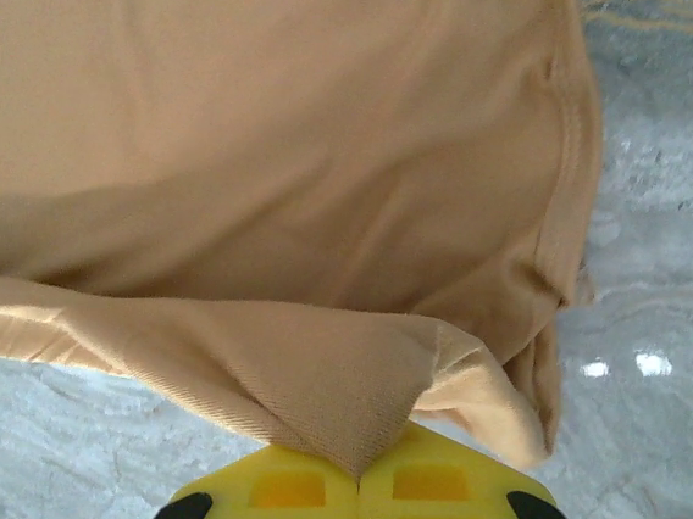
pixel <577, 450> camera distance	186 mm
pixel <638, 419> camera range	176 mm
pixel <38, 340> depth from viewpoint	237 mm
Euclidean distance pixel <38, 340> to pixel <666, 20>	290 mm
distance from camera to pixel <666, 20>	140 mm
nearest to cam (pixel <118, 229>|pixel <503, 427>)	pixel <503, 427>
range to pixel <281, 72>	177 mm
distance between pixel <118, 229> and pixel <281, 72>	103 mm
